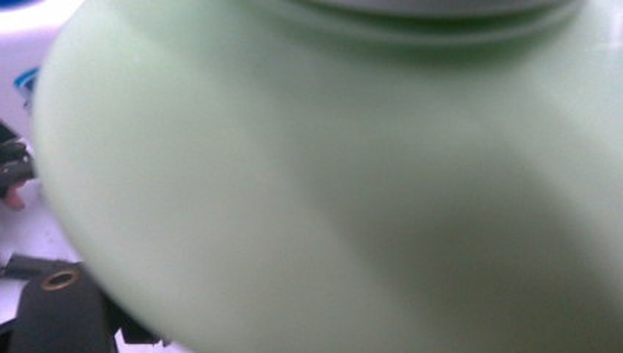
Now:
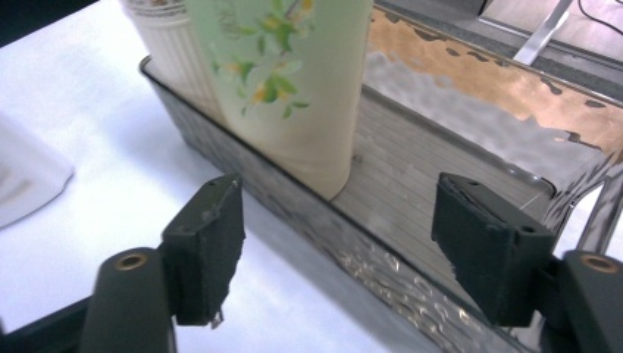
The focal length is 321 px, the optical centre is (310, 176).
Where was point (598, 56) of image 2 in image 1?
out of view
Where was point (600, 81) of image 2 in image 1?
out of view
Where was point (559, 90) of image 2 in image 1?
out of view
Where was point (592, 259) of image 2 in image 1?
on the gripper
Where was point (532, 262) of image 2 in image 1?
on the gripper
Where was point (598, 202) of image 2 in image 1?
out of view
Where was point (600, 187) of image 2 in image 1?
out of view
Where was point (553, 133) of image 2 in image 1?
out of view
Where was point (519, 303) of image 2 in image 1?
on the gripper
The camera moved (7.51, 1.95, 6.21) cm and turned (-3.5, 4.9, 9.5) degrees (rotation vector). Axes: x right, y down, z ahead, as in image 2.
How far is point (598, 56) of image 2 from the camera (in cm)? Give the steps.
Match in image 1: out of view, so can't triangulate
Depth by eye ≈ 125.2 cm
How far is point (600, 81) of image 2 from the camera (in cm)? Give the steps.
Match in image 1: out of view, so can't triangulate
Depth by eye ≈ 117.9 cm
